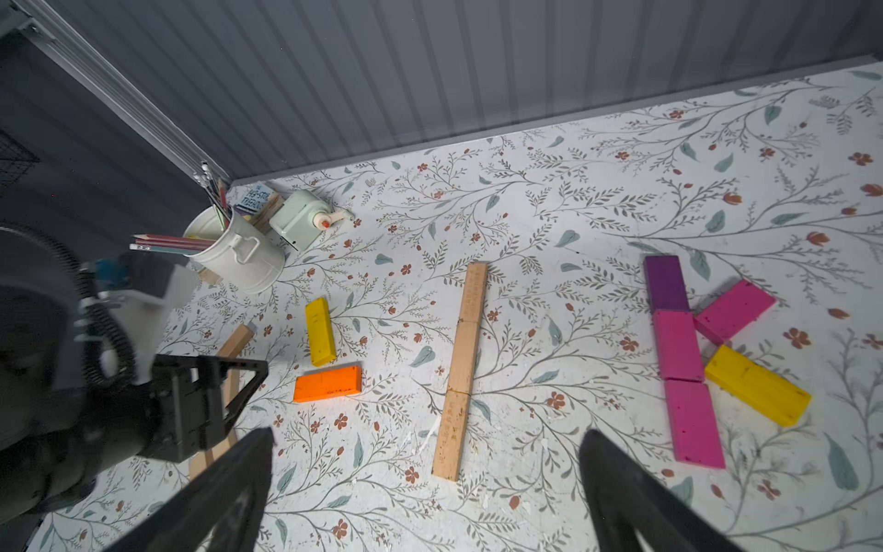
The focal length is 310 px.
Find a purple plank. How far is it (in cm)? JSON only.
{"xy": [665, 282], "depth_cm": 31.7}
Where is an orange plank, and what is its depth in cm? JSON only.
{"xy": [327, 383], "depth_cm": 39.1}
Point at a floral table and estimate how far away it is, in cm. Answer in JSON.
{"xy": [597, 191], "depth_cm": 41.2}
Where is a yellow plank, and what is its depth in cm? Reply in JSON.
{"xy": [758, 385], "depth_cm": 25.6}
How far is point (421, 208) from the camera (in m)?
0.506
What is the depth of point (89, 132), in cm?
56.3
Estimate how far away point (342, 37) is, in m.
0.473
